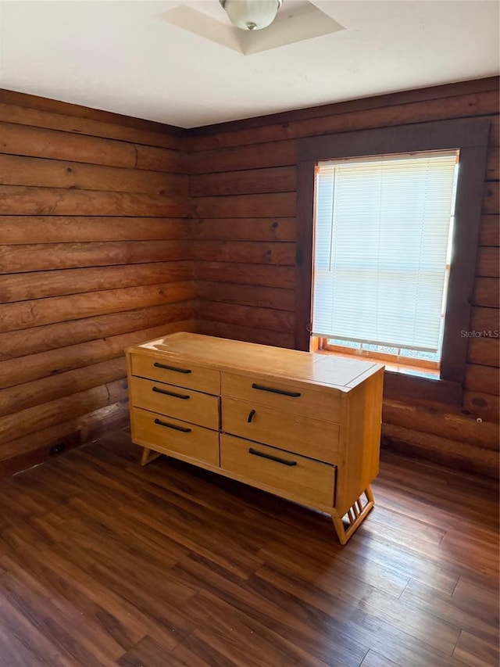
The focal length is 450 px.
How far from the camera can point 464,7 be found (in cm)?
147

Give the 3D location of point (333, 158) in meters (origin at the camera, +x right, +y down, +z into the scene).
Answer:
(0.50, -1.05, 2.74)

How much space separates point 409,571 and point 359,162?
2158 mm

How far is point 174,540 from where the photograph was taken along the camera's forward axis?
208 cm

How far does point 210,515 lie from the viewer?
2.25 metres

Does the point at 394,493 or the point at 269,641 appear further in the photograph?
the point at 394,493

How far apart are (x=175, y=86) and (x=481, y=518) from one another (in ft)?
8.67

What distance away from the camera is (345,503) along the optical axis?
2.02 metres

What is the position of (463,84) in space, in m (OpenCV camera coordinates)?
(1.08, -1.26, 2.29)

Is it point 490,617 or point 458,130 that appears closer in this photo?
point 490,617

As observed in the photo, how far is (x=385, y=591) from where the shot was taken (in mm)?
1792

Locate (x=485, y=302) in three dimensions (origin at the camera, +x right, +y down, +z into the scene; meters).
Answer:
(1.25, -0.17, 2.41)

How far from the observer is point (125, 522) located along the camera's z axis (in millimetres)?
2199

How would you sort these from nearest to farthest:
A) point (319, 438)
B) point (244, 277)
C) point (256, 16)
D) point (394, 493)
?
point (256, 16) < point (319, 438) < point (394, 493) < point (244, 277)

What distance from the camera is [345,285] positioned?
2883 millimetres

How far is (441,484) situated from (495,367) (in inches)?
27.9

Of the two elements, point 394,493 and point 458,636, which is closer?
point 458,636

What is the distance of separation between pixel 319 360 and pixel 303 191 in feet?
3.94

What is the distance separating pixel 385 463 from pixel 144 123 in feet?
8.85

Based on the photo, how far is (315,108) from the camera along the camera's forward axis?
2.77 m

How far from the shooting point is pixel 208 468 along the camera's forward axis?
2.39 m

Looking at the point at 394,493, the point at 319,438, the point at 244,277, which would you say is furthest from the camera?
the point at 244,277

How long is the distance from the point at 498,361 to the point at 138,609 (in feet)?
6.91
